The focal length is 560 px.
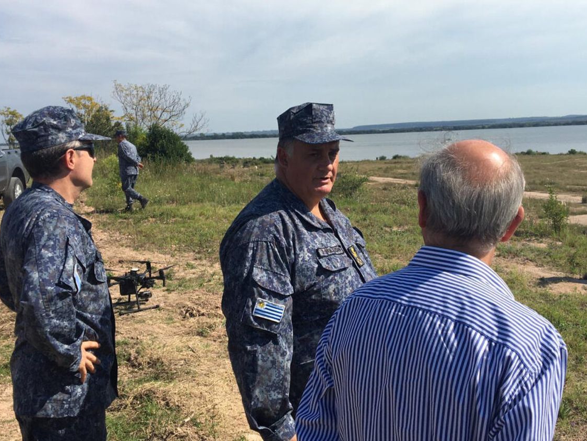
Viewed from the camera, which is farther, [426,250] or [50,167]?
[50,167]

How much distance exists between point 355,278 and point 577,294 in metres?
5.77

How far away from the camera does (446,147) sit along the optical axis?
4.74 ft

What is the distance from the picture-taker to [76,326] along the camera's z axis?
7.35 feet

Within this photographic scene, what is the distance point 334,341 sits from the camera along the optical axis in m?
1.44

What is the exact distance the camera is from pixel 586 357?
4.97 metres

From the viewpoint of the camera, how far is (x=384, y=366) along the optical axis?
1.30 meters

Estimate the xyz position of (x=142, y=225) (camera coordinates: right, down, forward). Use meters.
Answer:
(-2.81, 0.09, 10.64)

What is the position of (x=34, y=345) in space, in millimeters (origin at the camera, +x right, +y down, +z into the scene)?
(-961, 462, 2149)

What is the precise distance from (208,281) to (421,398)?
6065 mm

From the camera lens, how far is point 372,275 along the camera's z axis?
7.85 ft

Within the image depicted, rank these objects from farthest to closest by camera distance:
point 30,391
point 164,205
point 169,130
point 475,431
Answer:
point 169,130, point 164,205, point 30,391, point 475,431

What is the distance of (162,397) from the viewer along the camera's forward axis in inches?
162

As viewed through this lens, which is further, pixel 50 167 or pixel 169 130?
pixel 169 130

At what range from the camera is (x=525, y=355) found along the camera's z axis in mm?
1144

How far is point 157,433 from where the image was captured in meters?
3.67

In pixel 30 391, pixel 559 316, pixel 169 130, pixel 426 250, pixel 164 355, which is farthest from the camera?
pixel 169 130

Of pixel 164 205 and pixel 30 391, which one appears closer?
pixel 30 391

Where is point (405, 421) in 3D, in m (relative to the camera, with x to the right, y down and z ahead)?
(0.26, 0.46, 1.28)

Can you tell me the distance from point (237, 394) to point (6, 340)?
2478mm

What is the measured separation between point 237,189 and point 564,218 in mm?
8403

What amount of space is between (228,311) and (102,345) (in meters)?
0.69

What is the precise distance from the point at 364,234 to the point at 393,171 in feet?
85.8
